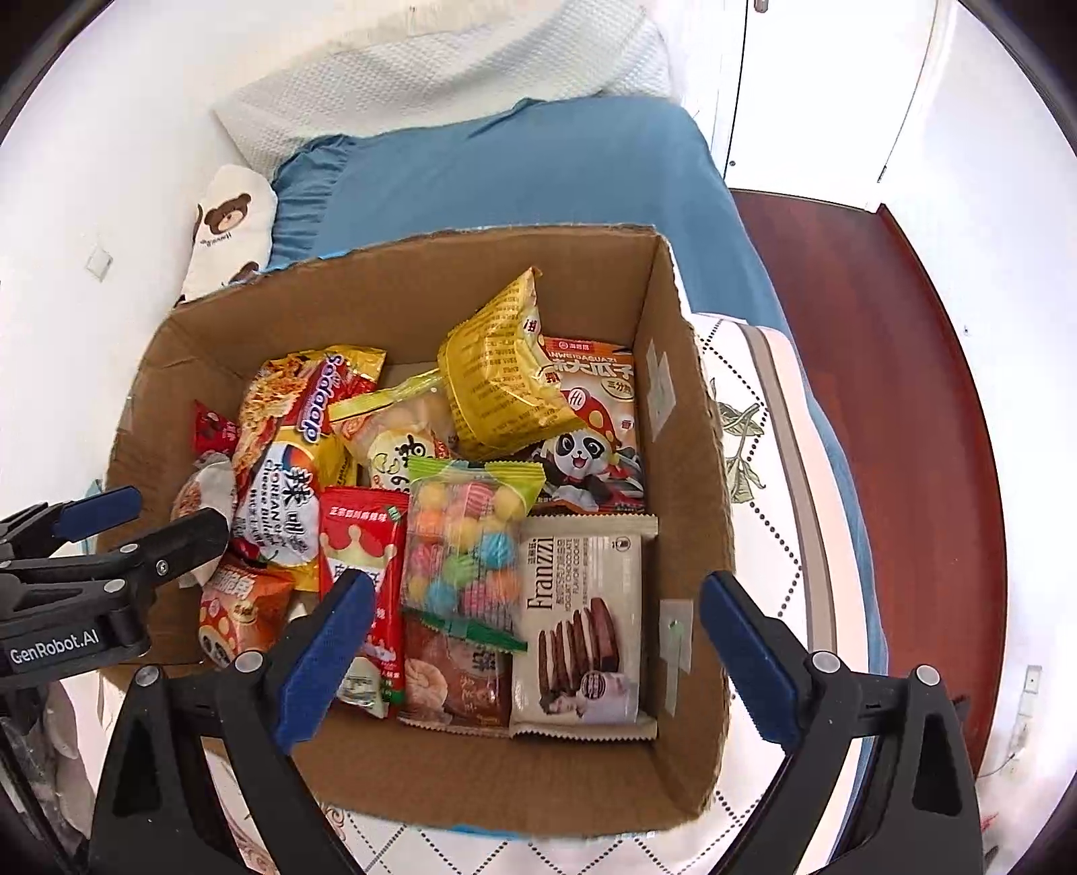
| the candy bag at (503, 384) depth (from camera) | 190mm. |
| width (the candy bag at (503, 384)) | 53mm. |
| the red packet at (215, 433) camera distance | 229mm. |
